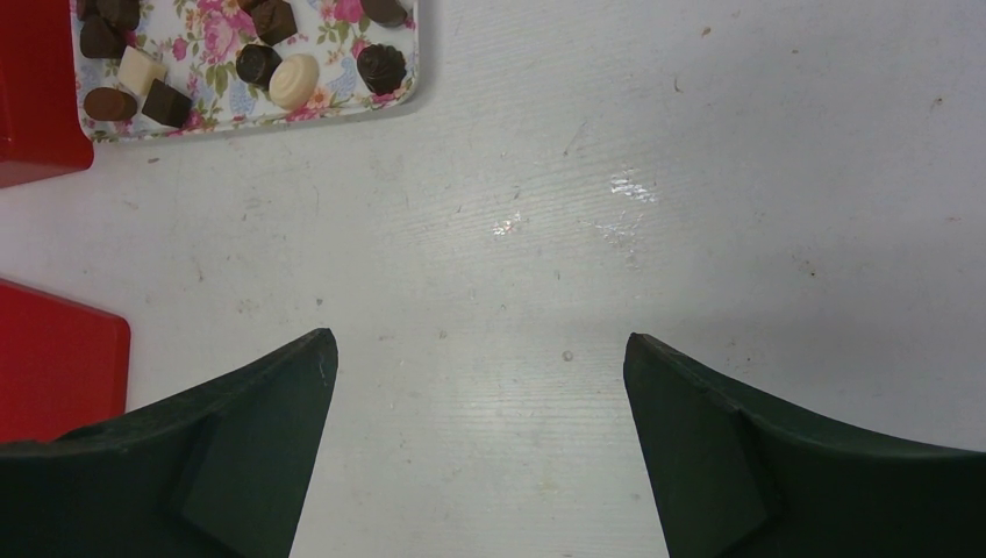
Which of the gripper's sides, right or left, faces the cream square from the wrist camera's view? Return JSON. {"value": "left"}
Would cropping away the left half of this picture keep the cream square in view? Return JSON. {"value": "no"}
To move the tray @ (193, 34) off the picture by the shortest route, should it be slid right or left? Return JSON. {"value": "left"}
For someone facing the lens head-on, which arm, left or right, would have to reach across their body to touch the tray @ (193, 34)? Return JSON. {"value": "left"}
